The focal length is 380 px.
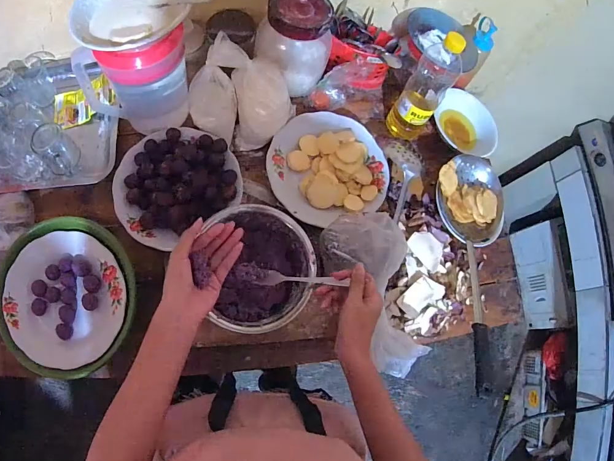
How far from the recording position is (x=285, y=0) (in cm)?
51.1

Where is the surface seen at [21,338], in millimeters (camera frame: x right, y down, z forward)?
(-417, 162, 428)

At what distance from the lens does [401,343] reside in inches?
22.24

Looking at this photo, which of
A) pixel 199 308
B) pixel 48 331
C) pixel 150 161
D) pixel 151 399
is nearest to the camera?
pixel 151 399

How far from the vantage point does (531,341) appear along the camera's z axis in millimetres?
1564

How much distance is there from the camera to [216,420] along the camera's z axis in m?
0.386

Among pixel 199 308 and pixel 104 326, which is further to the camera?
pixel 104 326

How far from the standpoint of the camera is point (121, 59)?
1.411 ft

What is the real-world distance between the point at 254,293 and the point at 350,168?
0.266 meters

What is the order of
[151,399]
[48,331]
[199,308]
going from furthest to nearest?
1. [48,331]
2. [199,308]
3. [151,399]

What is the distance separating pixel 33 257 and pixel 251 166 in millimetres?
399

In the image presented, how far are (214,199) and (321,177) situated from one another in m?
0.180

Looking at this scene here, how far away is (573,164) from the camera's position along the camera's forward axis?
1.124 metres

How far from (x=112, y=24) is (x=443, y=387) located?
5.303 feet

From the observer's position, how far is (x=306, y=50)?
0.605m

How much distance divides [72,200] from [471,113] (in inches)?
31.90

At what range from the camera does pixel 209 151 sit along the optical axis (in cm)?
58.4

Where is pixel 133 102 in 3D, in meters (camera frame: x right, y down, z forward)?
(-0.263, -0.204, 0.522)

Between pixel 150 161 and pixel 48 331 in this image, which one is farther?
pixel 150 161

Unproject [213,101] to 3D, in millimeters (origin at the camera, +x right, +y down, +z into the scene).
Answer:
(-142, -205, 560)

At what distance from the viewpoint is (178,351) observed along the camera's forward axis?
38.2 centimetres

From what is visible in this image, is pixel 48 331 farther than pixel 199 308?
Yes

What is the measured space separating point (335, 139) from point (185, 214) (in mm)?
278
